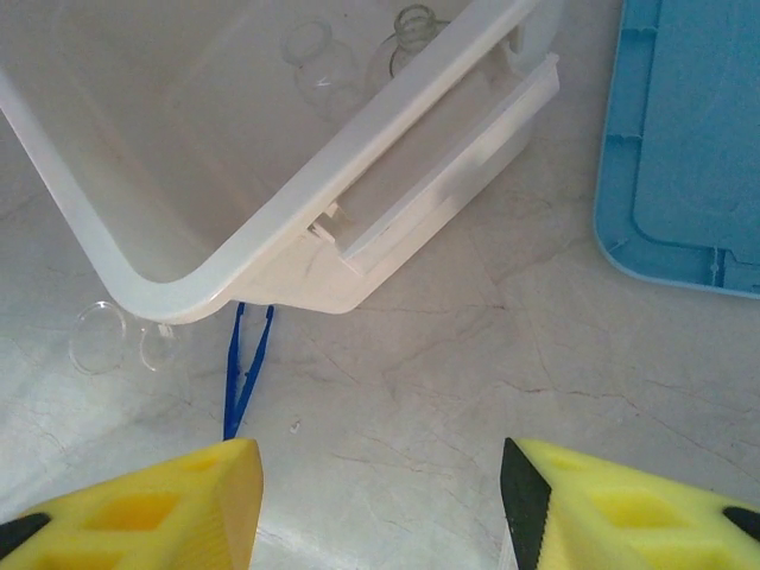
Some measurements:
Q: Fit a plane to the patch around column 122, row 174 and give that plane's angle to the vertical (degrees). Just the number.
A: 1
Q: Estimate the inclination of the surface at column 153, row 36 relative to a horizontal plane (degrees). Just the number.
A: 87
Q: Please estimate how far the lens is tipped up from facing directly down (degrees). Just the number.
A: 21
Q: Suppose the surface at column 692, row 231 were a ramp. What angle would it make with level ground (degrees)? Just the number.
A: 1
